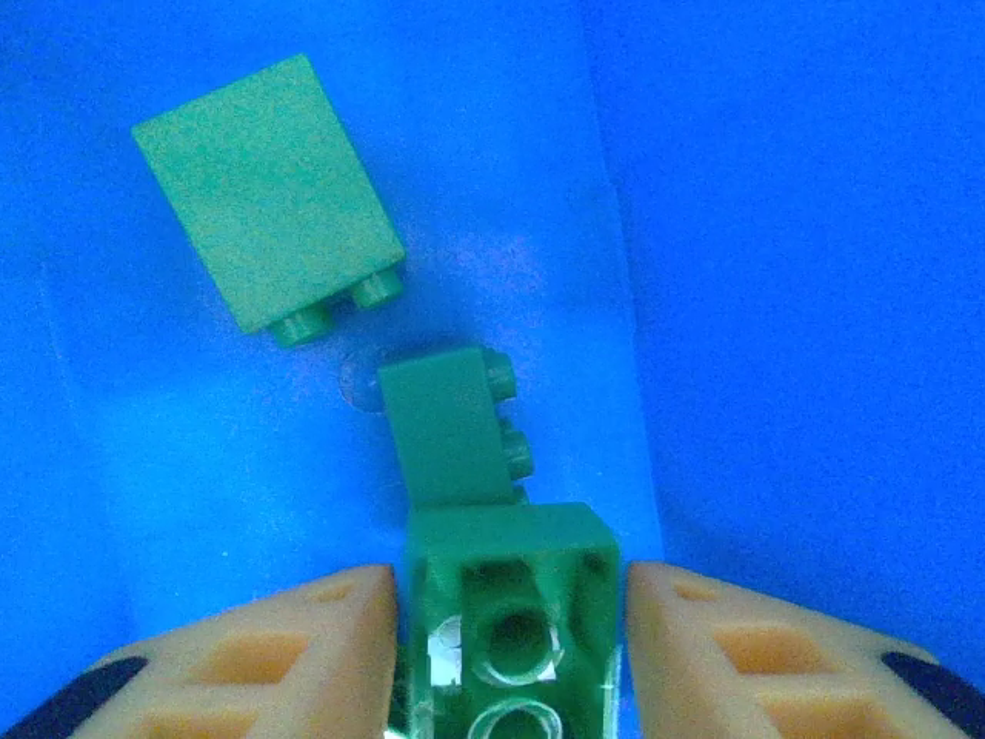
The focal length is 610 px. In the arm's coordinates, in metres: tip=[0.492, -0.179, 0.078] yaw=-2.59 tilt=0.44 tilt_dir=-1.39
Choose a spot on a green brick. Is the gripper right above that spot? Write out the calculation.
Green brick: pixel (514, 584)
Spot straight below the gripper: (508, 597)
Offset right in the image ≈ -0.001 m
Offset up in the image ≈ 0.006 m
Image right, in the arm's axes = (cos(yaw), sin(yaw)) = (cos(-2.59), sin(-2.59)) = (-0.852, -0.524)
Image up, in the arm's axes = (-sin(yaw), cos(yaw)) = (0.524, -0.852)
Move = offset right × image right + offset up × image up = -0.001 × (-0.852, -0.524) + 0.006 × (0.524, -0.852) = (0.004, -0.005) m
Goal = tip + move = (0.492, -0.179) + (0.004, -0.005) = (0.496, -0.184) m
Distance to move = √(0.004² + (-0.005)²) = 0.006 m
Lined up (within 0.02 m)? 0.006 < 0.02, so yes
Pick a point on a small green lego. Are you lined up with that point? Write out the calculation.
Small green lego: pixel (254, 162)
Spot straight below the gripper: (508, 597)
Offset right in the image ≈ -0.040 m
Offset up in the image ≈ 0.070 m
Image right, in the arm's axes = (cos(yaw), sin(yaw)) = (cos(-2.59), sin(-2.59)) = (-0.852, -0.524)
Image up, in the arm's axes = (-sin(yaw), cos(yaw)) = (0.524, -0.852)
Move = offset right × image right + offset up × image up = -0.040 × (-0.852, -0.524) + 0.070 × (0.524, -0.852) = (0.071, -0.039) m
Goal = tip + move = (0.492, -0.179) + (0.071, -0.039) = (0.563, -0.218) m
Distance to move = √(0.071² + (-0.039)²) = 0.081 m
Lined up (within 0.02 m)? 0.081 ≥ 0.02, so no
